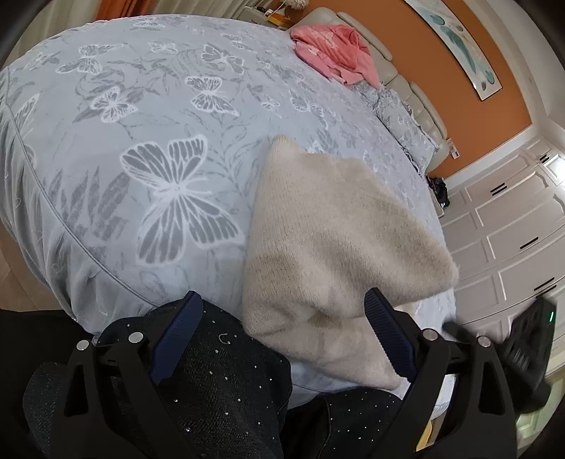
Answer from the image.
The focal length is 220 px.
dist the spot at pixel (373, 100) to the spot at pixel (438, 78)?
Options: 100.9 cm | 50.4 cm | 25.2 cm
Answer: 100.9 cm
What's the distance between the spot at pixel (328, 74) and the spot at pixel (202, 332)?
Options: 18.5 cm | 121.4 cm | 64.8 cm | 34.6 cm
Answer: 121.4 cm
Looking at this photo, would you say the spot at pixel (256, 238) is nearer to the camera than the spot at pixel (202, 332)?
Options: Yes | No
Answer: No
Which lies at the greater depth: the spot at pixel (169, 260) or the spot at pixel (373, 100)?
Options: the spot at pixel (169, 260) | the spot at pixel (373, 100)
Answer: the spot at pixel (373, 100)
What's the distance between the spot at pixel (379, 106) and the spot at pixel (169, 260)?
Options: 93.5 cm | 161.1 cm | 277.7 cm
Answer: 161.1 cm
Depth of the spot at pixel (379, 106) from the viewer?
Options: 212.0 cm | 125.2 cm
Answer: 125.2 cm
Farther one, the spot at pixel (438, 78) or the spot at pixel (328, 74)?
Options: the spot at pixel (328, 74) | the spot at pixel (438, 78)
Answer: the spot at pixel (438, 78)
